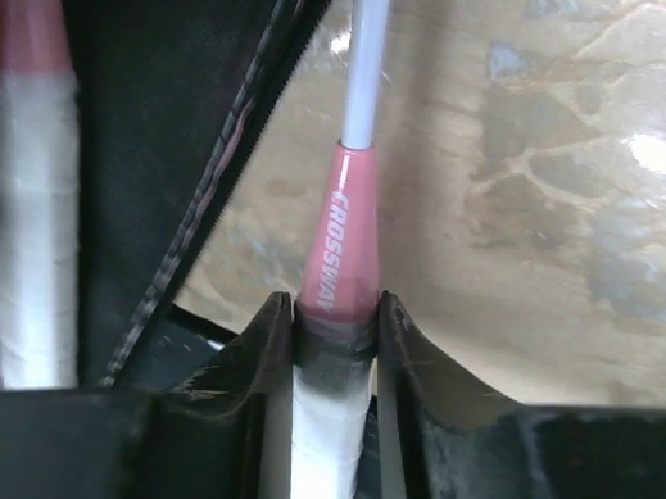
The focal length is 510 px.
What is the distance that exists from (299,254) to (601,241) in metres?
0.088

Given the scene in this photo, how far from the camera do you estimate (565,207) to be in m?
0.128

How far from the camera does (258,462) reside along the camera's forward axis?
0.234ft

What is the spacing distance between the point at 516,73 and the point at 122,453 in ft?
0.373

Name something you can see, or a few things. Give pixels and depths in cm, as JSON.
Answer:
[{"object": "pink cone", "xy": [339, 249], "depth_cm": 11.9}]

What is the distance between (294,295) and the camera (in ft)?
0.571

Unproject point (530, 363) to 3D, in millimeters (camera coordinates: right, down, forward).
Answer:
(61, 35, 155)

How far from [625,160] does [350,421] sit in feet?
0.329

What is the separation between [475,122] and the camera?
12.5 cm

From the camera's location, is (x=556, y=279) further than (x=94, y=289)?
No

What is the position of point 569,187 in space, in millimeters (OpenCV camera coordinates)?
(59, -15, 125)

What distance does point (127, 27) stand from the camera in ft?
0.462

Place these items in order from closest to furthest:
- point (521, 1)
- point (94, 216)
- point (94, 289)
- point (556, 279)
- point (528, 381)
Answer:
point (521, 1) < point (556, 279) < point (528, 381) < point (94, 216) < point (94, 289)

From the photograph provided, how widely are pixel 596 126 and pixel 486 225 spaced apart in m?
0.037

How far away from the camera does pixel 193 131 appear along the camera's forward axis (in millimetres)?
153

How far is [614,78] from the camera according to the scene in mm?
110

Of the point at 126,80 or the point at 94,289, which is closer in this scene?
the point at 126,80

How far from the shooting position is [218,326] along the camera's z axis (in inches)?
7.72
